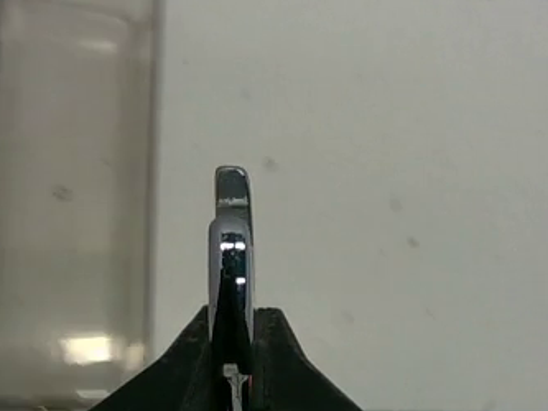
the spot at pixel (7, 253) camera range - 32.5 centimeters.
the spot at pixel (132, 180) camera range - 35.9 centimeters.
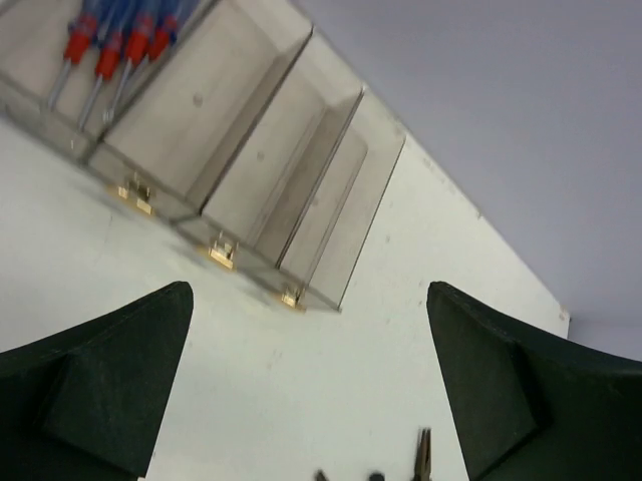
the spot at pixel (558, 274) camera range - 76.2 centimeters.
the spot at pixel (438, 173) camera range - 59.9 centimeters.
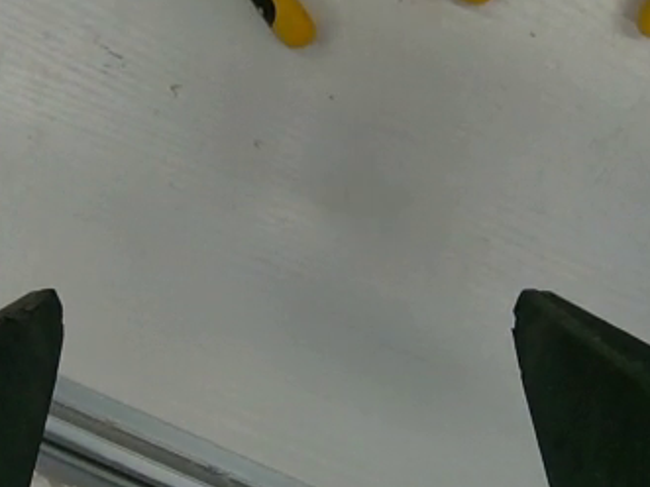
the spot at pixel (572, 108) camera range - 23.8 centimeters.
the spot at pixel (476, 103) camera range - 24.0 centimeters.
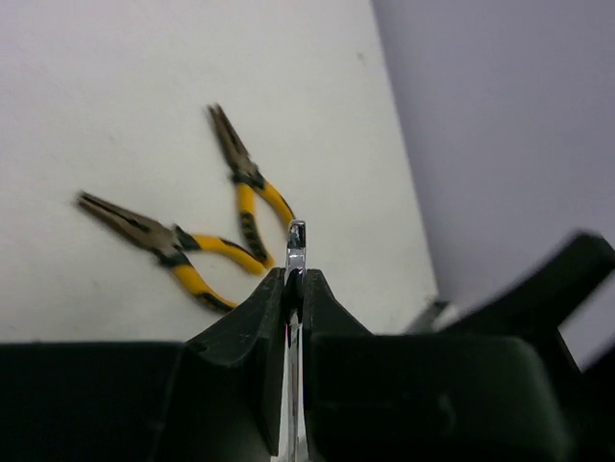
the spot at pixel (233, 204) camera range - 35.1 centimeters.
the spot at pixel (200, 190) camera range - 32.3 centimeters.
